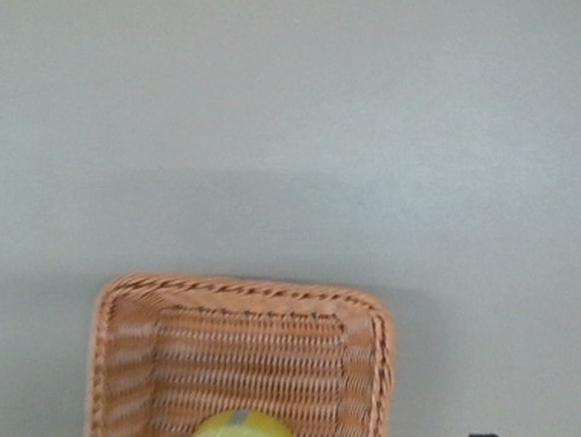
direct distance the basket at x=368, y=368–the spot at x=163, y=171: 25 cm
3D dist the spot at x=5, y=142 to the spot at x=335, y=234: 31 cm
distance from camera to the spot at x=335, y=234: 53 cm
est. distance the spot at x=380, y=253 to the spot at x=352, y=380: 11 cm
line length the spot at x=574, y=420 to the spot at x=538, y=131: 26 cm
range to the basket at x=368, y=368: 49 cm
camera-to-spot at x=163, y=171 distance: 54 cm
